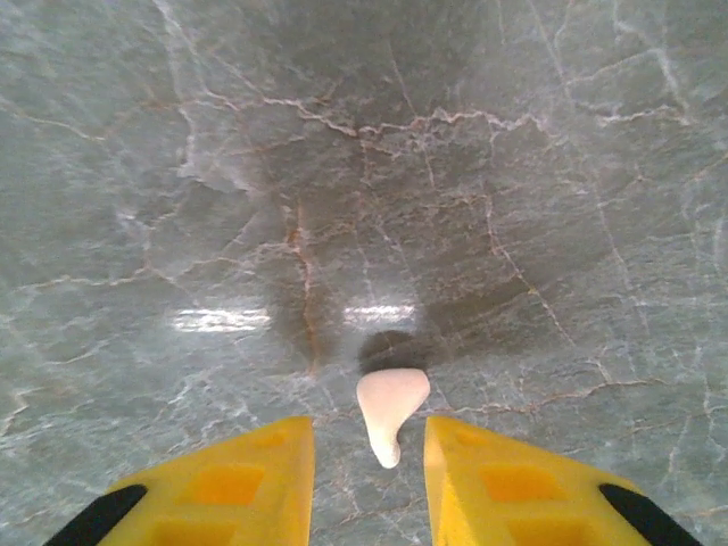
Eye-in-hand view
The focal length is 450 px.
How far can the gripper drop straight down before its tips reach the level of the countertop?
about 1.6 cm
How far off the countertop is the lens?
about 8.1 cm
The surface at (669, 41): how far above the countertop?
about 0.0 cm
